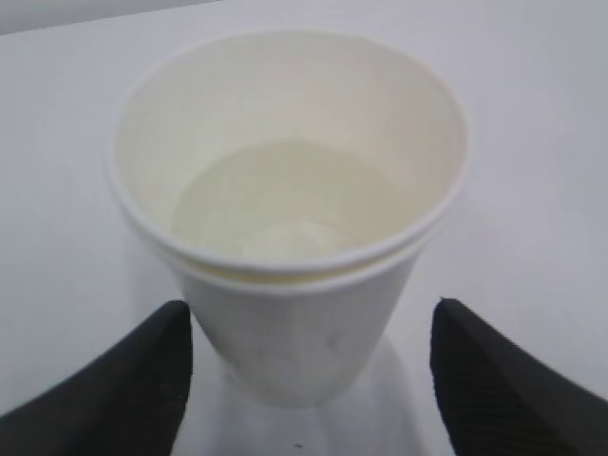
what is distance of the spot at (53, 144) to the camera
Give it in centimeters. A rough figure will do.
approx. 22 cm
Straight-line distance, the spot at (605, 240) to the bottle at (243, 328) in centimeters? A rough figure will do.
I can't answer that: there isn't a bottle in the photo.
The spot at (515, 367) nearer to the lens than the cup at (286, 247)?
yep
